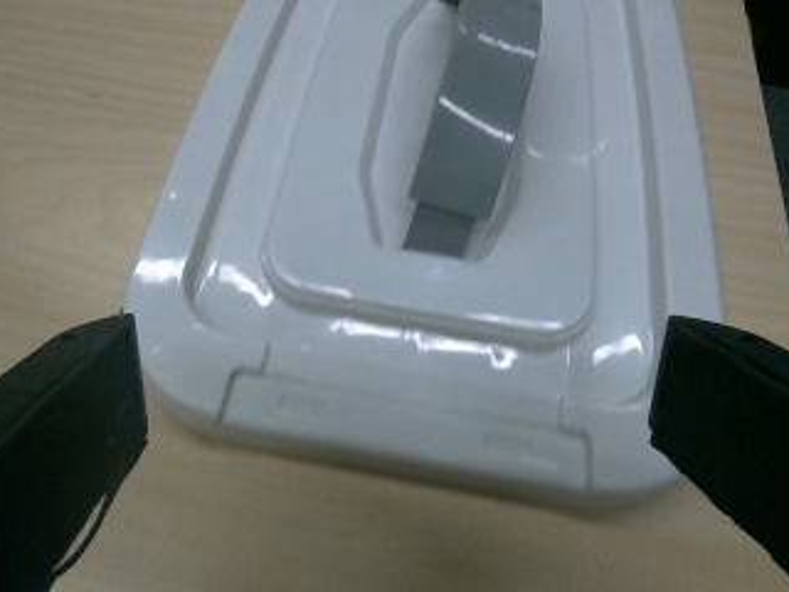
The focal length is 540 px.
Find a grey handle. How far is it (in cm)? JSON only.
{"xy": [477, 117], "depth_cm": 14.7}
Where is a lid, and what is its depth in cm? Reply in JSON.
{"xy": [445, 270], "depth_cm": 15.6}
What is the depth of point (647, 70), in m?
0.199
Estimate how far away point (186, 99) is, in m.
0.200
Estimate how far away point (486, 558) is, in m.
0.131
